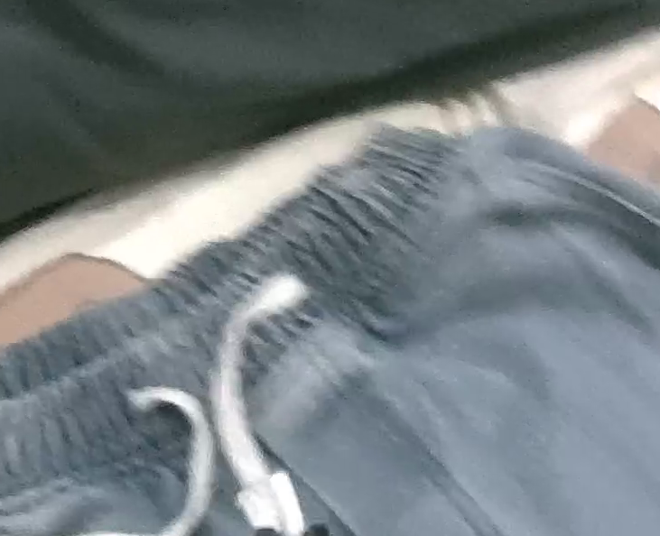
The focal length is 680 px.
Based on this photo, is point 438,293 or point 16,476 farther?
point 438,293

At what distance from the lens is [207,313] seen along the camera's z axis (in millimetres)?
255

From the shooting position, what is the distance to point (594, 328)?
0.972 feet

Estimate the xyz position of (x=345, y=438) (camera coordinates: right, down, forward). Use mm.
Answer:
(6, 64, 246)

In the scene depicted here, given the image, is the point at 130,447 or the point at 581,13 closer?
the point at 130,447

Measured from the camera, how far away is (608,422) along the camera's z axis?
272mm

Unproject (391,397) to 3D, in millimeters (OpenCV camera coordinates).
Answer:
(24, 50, 259)

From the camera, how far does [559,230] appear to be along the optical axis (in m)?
0.30

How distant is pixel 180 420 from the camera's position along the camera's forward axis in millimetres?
233

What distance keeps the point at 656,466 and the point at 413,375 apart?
120 mm

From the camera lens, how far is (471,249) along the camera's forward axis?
11.43 inches

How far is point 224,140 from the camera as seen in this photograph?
11.79 inches

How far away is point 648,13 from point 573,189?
0.13 m

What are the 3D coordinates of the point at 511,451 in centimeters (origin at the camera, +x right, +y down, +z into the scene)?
(7.4, 7.2, 25.7)

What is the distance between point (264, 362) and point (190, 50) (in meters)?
0.13

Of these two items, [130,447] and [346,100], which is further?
[346,100]

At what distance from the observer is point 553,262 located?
297mm

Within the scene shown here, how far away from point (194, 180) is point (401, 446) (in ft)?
0.49

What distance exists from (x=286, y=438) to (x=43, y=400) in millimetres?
89

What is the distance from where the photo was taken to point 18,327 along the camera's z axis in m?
0.25

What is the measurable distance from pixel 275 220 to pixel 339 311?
48mm
